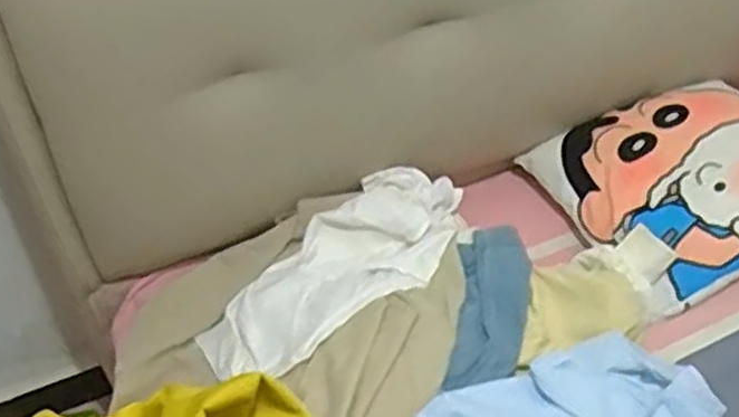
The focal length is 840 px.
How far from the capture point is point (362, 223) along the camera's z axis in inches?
47.79

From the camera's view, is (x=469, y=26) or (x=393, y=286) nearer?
(x=393, y=286)

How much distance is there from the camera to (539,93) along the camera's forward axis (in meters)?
1.390

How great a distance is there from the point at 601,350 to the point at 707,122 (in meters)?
0.455

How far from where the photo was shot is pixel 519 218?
138.9cm

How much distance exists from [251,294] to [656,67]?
80.8 centimetres

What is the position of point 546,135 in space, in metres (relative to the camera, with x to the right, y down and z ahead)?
(0.302, -0.124, 1.446)

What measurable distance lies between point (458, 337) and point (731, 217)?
46.3 centimetres

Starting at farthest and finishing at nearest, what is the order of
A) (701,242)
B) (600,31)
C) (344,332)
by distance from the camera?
(600,31)
(701,242)
(344,332)

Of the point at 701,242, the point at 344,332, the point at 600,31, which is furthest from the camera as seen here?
the point at 600,31

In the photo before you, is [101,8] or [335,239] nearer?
[101,8]

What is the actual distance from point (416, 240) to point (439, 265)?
0.056m

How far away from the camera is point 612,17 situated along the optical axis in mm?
1346

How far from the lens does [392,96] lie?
1270 millimetres

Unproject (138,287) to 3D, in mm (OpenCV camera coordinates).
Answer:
(-349, 120, 1270)

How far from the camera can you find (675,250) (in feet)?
3.976

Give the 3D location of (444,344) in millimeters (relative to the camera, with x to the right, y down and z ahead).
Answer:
(94, 170, 1054)

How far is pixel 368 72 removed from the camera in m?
1.255

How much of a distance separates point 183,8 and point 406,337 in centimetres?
53.2

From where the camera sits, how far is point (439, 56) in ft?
4.146

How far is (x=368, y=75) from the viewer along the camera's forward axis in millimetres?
1256

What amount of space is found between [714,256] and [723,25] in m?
0.491
